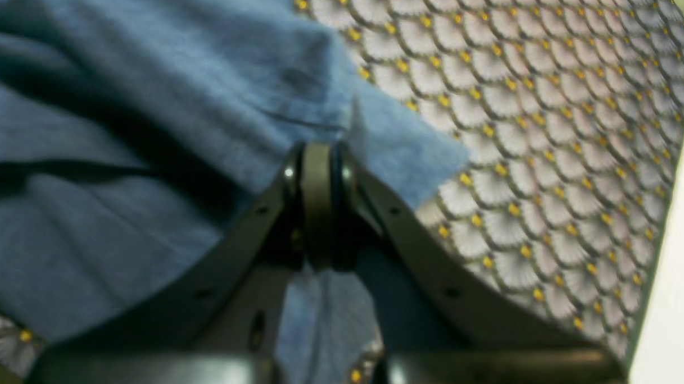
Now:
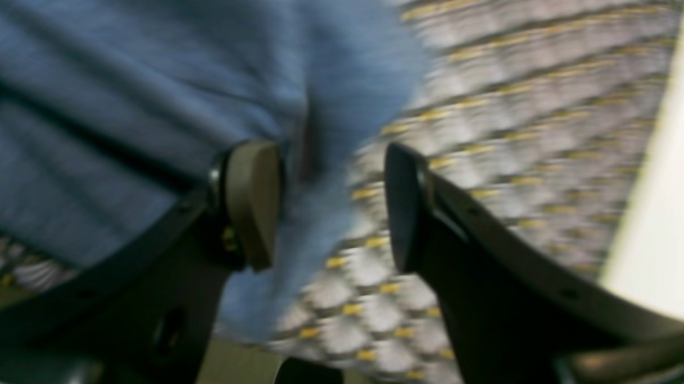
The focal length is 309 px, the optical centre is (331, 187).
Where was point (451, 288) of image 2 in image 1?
on the gripper
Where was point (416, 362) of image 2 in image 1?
out of view
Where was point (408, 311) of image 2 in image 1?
out of view
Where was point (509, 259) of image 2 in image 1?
on the gripper
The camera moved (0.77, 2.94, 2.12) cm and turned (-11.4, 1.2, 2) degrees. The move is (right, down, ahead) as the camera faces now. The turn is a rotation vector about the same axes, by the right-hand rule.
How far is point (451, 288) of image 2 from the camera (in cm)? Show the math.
Match in image 1: it moves with the camera, so can't triangulate
Estimated depth ≈ 7.8 cm
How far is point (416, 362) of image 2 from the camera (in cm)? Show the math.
Match in image 1: out of view, so can't triangulate
Estimated depth ≈ 18.6 cm
